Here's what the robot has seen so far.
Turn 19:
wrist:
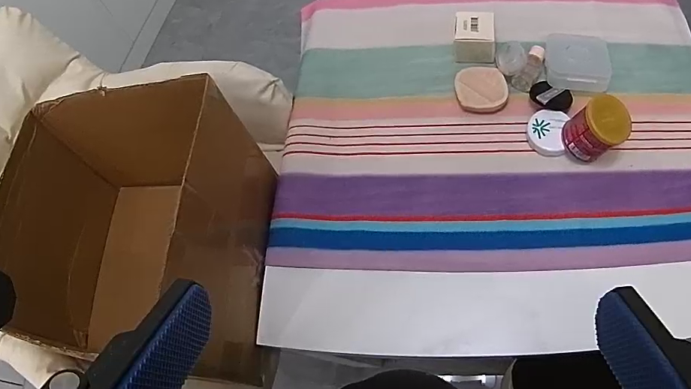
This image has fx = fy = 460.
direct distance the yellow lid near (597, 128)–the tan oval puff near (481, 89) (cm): 15.9
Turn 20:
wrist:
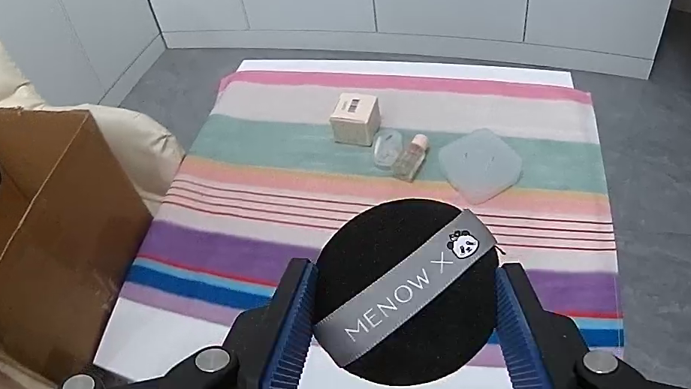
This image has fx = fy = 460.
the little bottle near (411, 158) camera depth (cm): 57.5
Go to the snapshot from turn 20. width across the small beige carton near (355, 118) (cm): 6.6
